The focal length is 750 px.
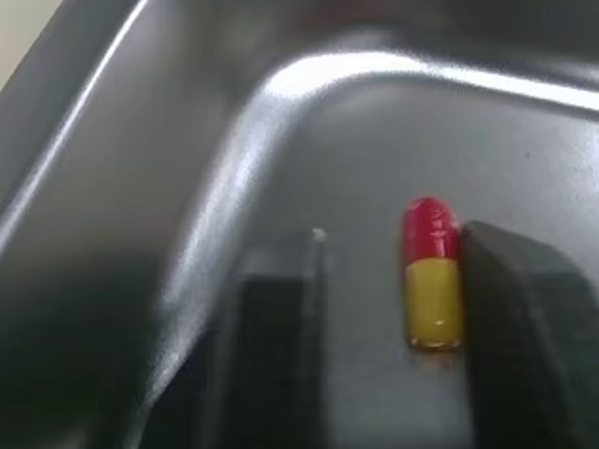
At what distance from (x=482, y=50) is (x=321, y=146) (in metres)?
0.03

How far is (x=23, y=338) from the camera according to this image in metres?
0.09

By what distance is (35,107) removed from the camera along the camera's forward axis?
9.5cm

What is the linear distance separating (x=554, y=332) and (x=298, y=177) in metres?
0.05

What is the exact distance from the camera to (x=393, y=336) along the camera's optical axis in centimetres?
9.9

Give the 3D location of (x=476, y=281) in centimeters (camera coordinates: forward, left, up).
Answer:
(9.4, -2.2, -0.7)

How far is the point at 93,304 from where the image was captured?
9.5 cm

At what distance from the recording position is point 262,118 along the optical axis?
116mm

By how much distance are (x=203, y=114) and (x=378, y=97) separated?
2.8 cm

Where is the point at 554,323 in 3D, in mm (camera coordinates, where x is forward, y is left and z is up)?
(74, -25, -10)

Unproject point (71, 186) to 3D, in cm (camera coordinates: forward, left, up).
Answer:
(9.5, 2.9, 0.5)

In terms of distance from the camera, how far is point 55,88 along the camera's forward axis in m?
0.10

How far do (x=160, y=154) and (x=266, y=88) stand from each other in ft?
0.07

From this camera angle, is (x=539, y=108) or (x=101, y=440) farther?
(x=539, y=108)

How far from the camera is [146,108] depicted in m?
0.10

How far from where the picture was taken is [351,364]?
0.319 ft

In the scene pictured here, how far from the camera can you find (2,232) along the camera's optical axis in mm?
88

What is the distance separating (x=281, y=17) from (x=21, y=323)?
6.0 cm

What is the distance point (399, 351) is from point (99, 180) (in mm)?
45
